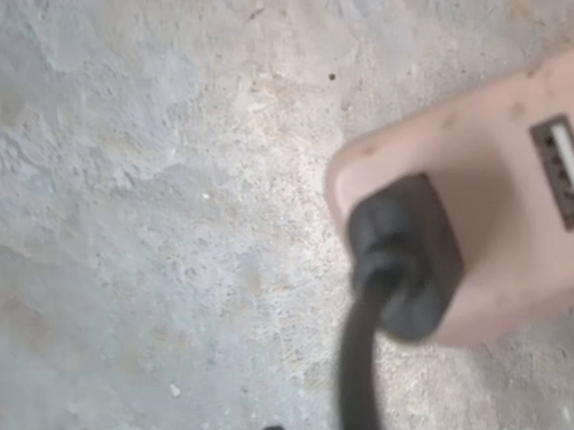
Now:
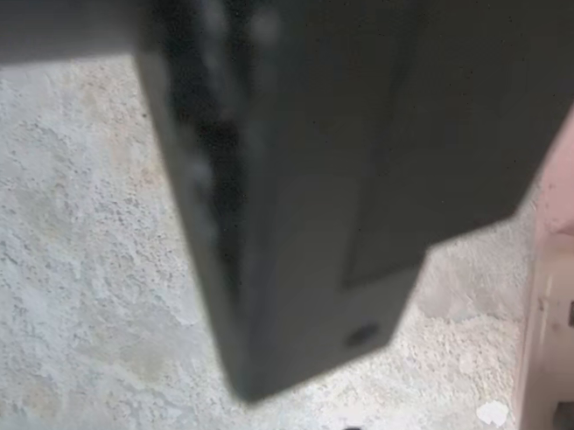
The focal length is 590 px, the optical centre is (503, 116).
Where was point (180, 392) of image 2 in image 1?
[39, 149]
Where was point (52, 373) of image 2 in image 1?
out of view
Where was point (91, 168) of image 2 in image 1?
out of view
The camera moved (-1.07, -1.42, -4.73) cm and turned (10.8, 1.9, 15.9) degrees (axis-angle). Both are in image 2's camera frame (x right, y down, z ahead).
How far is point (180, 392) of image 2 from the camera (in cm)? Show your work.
In image 1: (39, 149)
Lens distortion: small, but non-square pixels can throw off triangulation
Depth by eye ≈ 18.7 cm
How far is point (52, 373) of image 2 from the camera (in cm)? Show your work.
In image 1: out of view, so can't triangulate
Depth by eye ≈ 18.9 cm
